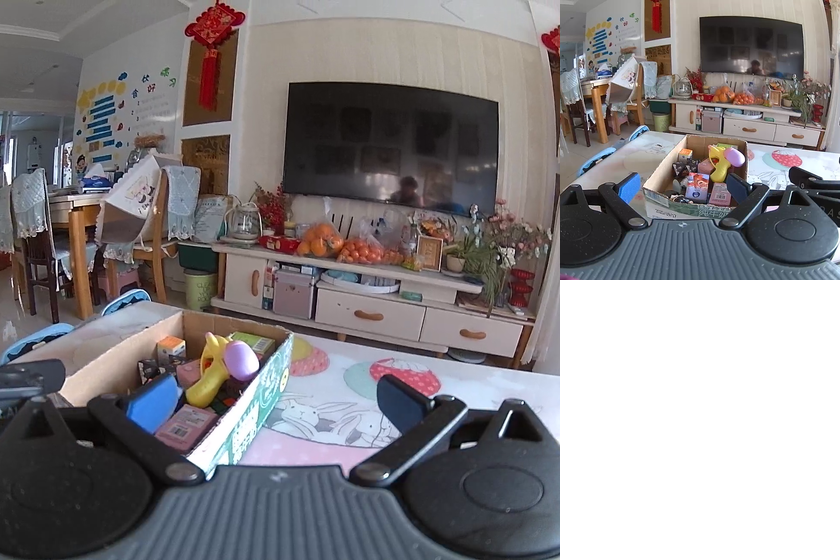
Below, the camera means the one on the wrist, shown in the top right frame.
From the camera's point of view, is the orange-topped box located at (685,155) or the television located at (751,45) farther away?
the television

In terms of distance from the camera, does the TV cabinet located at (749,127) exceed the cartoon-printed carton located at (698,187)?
yes

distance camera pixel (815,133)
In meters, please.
around 1.328 meters

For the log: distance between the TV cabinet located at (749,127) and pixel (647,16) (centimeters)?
around 188.6 centimeters

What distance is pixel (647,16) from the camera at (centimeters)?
around 152.0 centimeters

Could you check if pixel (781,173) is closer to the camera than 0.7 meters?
yes

